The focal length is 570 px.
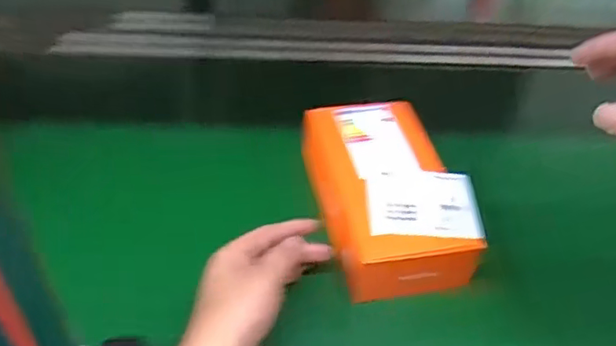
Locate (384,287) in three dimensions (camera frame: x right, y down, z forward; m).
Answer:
(0.061, 0.090, 0.451)

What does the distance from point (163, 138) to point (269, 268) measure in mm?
465

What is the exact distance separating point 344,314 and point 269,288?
0.402m

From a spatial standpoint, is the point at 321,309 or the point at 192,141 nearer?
the point at 321,309

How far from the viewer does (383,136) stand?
0.533 meters

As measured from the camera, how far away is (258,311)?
1.217 feet

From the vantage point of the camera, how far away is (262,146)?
896 mm

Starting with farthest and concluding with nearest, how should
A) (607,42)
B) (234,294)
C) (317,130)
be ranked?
1. (317,130)
2. (234,294)
3. (607,42)

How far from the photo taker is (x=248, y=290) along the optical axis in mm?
375

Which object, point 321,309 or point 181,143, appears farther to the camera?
point 181,143

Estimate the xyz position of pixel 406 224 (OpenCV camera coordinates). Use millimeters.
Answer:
(79, 41, 459)

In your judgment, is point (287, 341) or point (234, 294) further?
point (287, 341)

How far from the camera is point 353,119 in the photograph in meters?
0.547

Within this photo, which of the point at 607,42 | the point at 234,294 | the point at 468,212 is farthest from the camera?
the point at 468,212

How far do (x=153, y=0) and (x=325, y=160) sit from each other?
0.967m

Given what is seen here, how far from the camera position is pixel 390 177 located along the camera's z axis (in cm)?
49.6

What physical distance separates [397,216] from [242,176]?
453mm

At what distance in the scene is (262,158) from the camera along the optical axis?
89.5 cm

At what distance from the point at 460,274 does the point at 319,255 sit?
11.6 centimetres

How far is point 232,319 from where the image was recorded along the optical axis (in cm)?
36.2

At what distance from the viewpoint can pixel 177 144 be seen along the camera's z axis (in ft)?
2.694

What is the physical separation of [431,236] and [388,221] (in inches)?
1.42

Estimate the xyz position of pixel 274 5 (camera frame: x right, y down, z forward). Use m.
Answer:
(-0.072, -0.358, 1.224)
